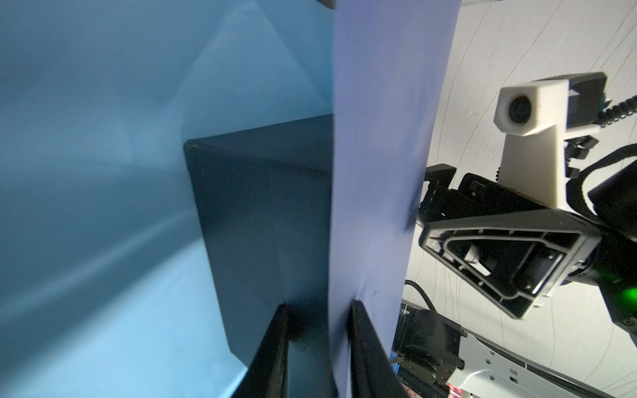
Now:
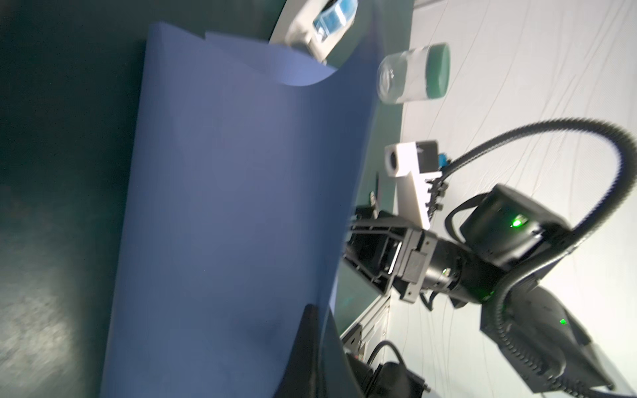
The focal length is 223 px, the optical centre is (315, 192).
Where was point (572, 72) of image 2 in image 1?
out of view
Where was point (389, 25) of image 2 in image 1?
out of view
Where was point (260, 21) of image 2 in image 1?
out of view
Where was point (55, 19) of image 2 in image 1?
out of view
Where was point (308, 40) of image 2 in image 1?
out of view
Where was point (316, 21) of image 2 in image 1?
out of view
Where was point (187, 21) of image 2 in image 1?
out of view
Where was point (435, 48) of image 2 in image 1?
out of view
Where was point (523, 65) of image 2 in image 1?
out of view
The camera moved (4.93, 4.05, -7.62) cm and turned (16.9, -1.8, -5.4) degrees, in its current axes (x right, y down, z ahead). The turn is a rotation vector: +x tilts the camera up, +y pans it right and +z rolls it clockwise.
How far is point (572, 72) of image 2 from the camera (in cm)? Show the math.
In image 1: out of view, so can't triangulate
Depth ~ 42.9 cm
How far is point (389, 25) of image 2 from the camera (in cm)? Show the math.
In image 1: out of view, so can't triangulate
Depth ~ 44.0 cm
